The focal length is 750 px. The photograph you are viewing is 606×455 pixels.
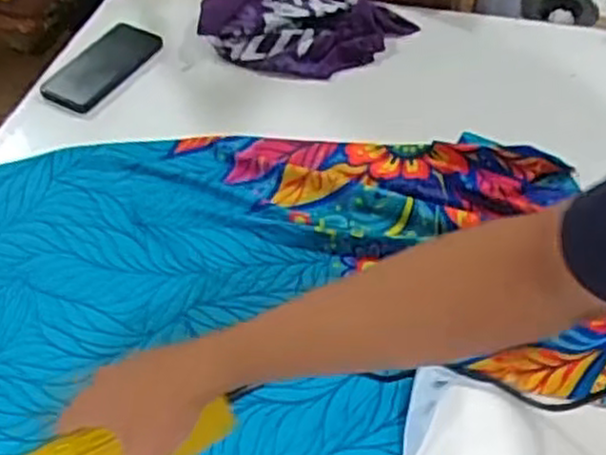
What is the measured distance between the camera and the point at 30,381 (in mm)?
689

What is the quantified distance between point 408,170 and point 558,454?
0.336 m

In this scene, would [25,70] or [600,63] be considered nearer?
[600,63]

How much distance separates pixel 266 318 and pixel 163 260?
30.5 centimetres

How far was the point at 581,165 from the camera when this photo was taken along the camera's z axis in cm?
87.0

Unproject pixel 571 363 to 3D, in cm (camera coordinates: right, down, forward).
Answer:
(23.7, 12.0, 67.3)

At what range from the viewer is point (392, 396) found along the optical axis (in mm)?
654

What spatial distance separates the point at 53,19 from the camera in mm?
1302

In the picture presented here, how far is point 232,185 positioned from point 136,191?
11.0 cm

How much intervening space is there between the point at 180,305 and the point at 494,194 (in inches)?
13.62

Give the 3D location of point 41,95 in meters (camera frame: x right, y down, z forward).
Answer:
(-0.343, -0.172, 0.981)

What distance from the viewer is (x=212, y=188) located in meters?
0.843

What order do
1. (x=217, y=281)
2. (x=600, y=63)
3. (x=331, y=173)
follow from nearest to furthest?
(x=217, y=281) < (x=331, y=173) < (x=600, y=63)

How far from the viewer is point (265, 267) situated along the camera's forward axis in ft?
2.535

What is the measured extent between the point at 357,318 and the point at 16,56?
105.4 cm

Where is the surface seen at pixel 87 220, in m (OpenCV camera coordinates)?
(-0.238, -0.008, 0.822)

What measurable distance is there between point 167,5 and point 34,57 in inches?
13.47

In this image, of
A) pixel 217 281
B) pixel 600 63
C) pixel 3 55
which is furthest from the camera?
pixel 3 55

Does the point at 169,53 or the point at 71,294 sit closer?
the point at 71,294

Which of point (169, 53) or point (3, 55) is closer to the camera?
point (169, 53)

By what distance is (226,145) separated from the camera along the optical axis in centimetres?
87.3

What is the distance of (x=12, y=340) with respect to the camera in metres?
0.717

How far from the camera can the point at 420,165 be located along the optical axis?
2.723 ft
